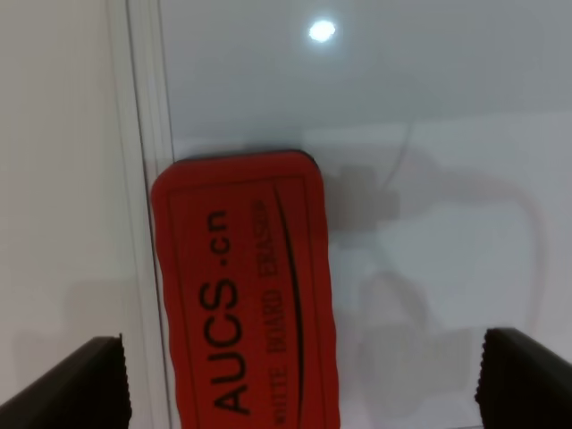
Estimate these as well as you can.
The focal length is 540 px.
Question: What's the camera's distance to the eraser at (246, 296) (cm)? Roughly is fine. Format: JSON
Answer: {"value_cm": 18}

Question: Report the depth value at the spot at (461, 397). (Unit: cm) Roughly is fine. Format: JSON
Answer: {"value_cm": 21}

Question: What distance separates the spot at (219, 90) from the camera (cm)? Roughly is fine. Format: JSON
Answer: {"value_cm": 18}

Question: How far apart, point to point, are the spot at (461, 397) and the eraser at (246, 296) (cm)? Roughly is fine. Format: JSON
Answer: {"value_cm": 9}

